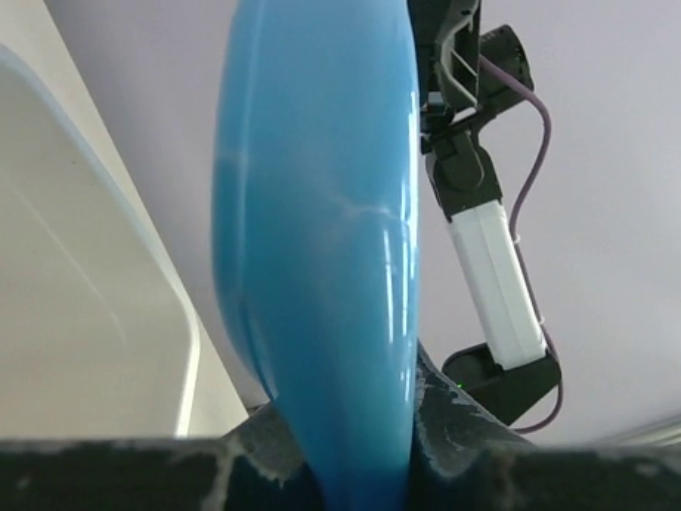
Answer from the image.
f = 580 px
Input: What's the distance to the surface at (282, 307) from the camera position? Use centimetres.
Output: 7.4 centimetres
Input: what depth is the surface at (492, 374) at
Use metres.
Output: 0.587 metres
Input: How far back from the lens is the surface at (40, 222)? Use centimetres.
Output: 38.6 centimetres
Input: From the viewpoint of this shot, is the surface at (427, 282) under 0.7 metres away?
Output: No
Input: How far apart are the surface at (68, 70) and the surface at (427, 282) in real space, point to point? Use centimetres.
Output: 57.3 centimetres
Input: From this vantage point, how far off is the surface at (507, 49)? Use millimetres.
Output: 505 millimetres
